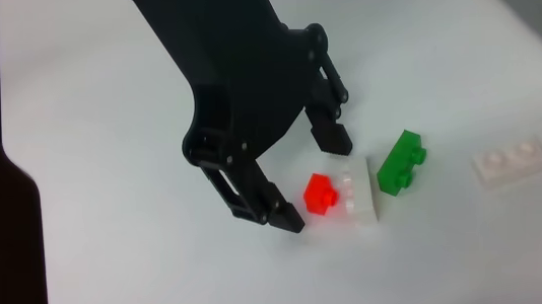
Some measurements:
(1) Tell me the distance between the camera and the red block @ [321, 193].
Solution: 31.6 cm
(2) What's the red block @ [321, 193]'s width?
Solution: 1.8 cm
